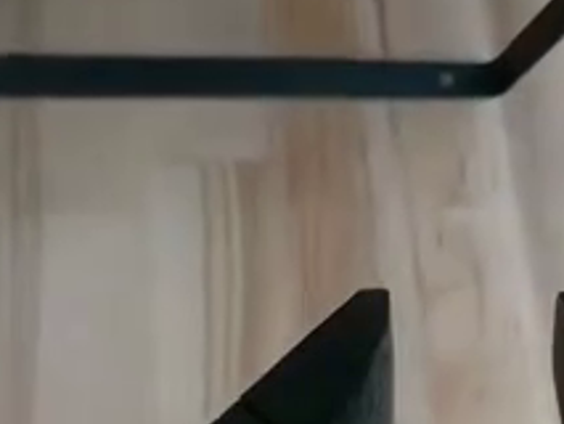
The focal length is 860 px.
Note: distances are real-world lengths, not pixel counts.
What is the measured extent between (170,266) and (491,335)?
11.5 centimetres

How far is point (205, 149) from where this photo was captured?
0.307 meters

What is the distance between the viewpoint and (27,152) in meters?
0.297

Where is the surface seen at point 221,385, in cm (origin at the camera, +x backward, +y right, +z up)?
(-28.5, -1.8, -5.6)

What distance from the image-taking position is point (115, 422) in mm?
277

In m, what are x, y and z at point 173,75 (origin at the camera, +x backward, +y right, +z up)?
(-0.313, -0.037, 0.049)

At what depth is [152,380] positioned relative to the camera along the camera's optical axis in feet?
0.928

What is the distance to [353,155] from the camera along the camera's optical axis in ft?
1.037

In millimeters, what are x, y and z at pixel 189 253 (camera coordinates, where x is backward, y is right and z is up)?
(-296, -30, -13)

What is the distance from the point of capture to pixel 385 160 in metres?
0.317

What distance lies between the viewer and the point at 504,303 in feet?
1.014

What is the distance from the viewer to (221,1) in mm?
325

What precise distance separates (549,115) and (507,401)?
4.54 inches

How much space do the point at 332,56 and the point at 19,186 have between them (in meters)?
0.120

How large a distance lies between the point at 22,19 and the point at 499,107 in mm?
178

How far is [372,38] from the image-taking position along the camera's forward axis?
331 millimetres

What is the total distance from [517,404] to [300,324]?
0.271 feet

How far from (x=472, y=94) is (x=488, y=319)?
8.8 centimetres
